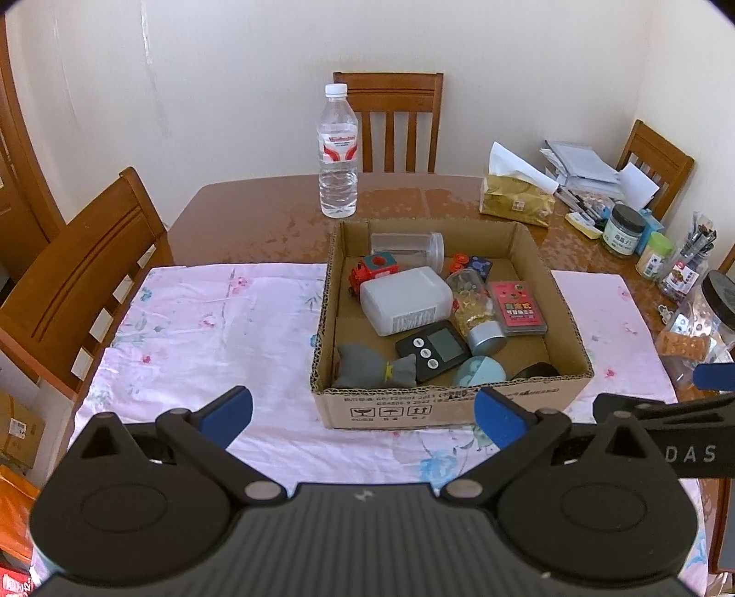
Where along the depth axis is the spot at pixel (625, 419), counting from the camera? 2.9 inches
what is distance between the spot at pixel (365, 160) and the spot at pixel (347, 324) 39.4 inches
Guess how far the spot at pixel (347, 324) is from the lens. 14.8 inches
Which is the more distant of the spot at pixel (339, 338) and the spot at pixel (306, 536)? The spot at pixel (339, 338)
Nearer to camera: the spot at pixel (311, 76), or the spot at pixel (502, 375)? The spot at pixel (502, 375)
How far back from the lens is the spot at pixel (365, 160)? 47.1 inches
